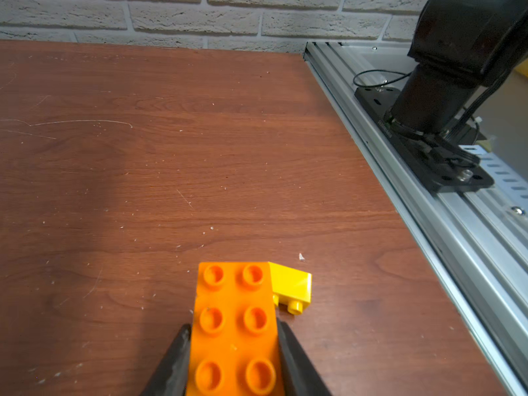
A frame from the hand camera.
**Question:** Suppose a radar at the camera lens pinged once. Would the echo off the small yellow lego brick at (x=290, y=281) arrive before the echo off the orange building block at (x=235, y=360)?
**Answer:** no

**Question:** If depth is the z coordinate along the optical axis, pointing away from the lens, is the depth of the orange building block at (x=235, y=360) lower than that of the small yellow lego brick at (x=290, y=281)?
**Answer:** yes

